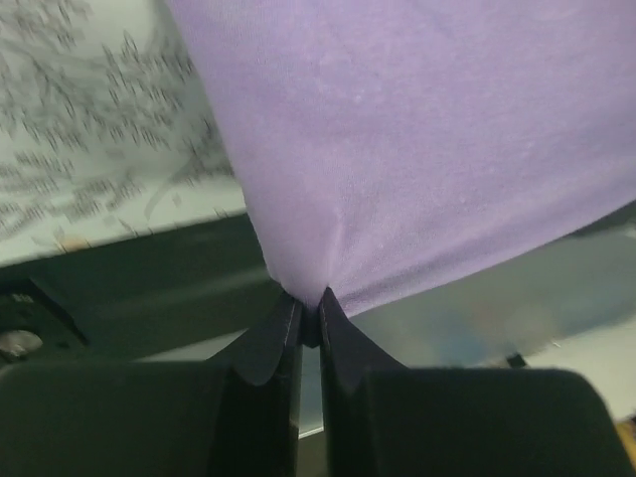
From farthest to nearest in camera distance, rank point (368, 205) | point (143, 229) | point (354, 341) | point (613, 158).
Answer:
point (613, 158)
point (368, 205)
point (143, 229)
point (354, 341)

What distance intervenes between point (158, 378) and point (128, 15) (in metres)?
0.121

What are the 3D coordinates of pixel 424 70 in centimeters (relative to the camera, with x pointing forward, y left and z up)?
(17.2, -4.6, 7.3)

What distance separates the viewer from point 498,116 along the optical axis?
0.206 meters

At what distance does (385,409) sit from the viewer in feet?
0.120

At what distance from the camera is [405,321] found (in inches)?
15.13

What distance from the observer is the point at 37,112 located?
5.00 inches

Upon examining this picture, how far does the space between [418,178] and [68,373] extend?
19.6 cm

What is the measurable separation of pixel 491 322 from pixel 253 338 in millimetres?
465

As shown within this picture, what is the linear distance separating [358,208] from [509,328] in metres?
0.438

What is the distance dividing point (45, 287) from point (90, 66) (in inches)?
4.79

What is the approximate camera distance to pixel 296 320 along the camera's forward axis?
107mm

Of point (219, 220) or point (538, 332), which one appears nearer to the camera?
point (219, 220)

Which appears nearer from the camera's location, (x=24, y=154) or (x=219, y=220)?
(x=24, y=154)

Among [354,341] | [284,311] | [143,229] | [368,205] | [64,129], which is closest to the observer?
[354,341]

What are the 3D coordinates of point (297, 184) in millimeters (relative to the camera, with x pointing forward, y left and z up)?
(185, 10, 25)

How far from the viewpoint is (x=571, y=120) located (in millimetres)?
224

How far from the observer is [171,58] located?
0.128 metres

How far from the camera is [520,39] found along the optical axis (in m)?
0.180

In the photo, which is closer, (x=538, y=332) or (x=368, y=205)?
(x=368, y=205)

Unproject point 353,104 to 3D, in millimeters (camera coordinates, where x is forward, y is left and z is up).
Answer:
(172, -15, 58)

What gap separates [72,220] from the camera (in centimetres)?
16.5
